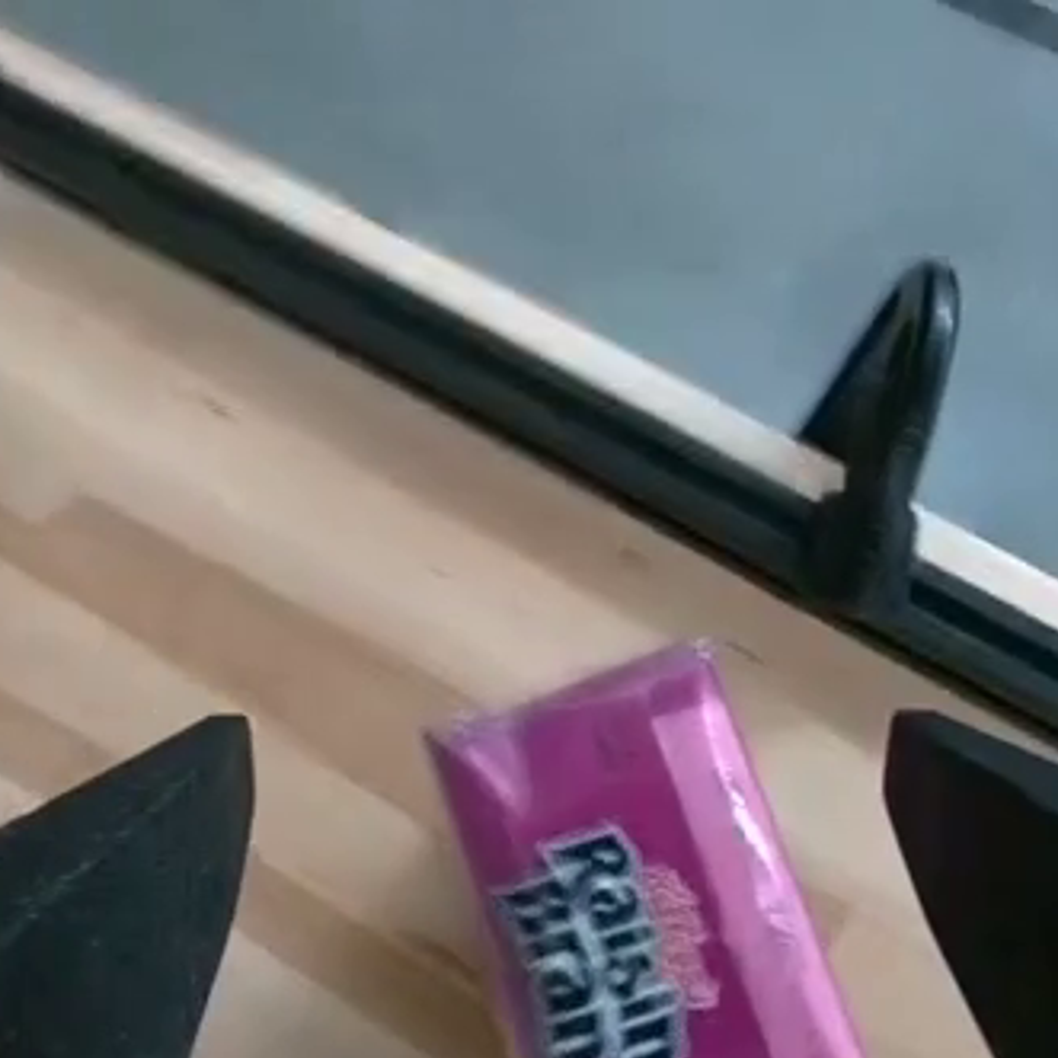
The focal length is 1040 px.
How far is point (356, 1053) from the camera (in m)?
0.237
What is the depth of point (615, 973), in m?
0.168
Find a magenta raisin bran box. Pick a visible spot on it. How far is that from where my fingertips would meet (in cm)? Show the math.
Where the fingertips would meet: at (588, 752), depth ~ 10.9 cm
Magenta raisin bran box: at (688, 1043), depth ~ 16.3 cm
Forward = object depth - fingertip depth = 16.3 - 10.9 = 5.4 cm
Right of the fingertips ~ 2.1 cm
Down from the fingertips ~ 5.5 cm
Distance = sqrt(forward**2 + right**2 + down**2) = sqrt(5.4**2 + 2.1**2 + 5.5**2) = 8.0 cm
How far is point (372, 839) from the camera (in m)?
0.253
